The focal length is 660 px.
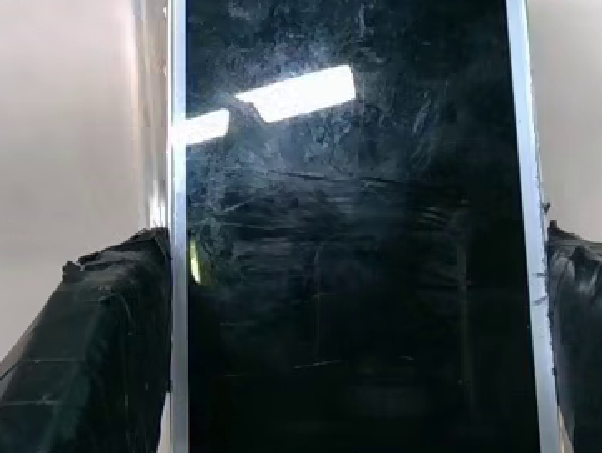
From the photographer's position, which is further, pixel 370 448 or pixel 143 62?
pixel 143 62

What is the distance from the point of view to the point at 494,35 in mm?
95

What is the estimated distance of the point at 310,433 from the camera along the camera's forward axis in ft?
0.294

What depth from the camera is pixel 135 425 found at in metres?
0.077

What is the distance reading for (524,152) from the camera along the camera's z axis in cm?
9.3

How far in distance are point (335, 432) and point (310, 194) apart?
3.3 cm

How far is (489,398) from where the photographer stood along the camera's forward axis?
8.8cm

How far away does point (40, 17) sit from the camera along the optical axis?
0.409ft

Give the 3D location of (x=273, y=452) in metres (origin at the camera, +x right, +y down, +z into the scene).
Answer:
(-0.004, 0.030, 0.090)

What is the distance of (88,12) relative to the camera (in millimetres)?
126

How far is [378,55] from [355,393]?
0.158ft

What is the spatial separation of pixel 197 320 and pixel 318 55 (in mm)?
42

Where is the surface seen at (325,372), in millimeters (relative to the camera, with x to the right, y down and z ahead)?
(3, 20, 91)

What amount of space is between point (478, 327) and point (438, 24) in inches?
1.72

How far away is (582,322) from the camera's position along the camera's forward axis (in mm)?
82

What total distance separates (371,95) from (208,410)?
0.164ft

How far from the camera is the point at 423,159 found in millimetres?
93

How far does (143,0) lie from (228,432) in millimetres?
85

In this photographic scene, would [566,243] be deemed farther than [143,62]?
No

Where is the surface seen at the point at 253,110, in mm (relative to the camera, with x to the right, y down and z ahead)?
(-7, -17, 96)
